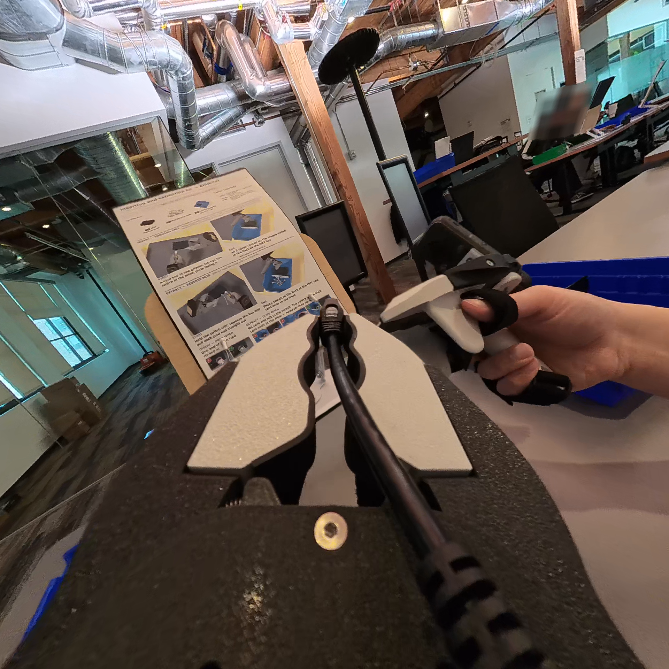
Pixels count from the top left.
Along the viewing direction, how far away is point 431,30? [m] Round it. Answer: around 3.66 m
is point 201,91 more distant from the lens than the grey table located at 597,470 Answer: yes
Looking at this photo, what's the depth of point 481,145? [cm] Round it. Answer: around 274 cm
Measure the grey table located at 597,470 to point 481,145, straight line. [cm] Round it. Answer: around 337 cm
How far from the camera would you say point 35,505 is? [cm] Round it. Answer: around 255 cm
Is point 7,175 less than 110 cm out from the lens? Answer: no
